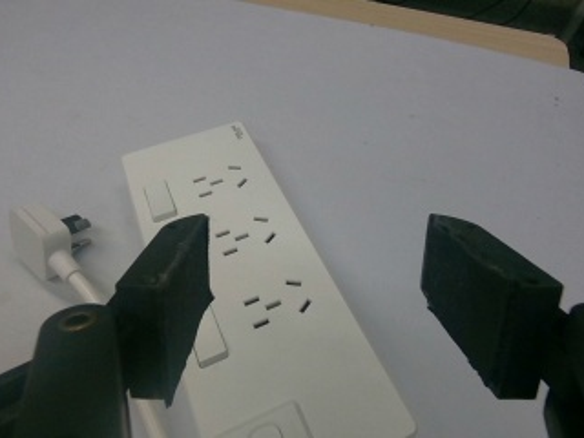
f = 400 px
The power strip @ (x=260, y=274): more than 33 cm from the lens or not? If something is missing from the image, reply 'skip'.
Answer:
no
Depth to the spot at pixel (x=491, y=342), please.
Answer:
Its depth is about 7.3 cm.
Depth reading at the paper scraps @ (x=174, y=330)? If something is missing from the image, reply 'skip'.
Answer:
skip
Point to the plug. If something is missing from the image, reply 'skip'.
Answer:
(x=41, y=239)
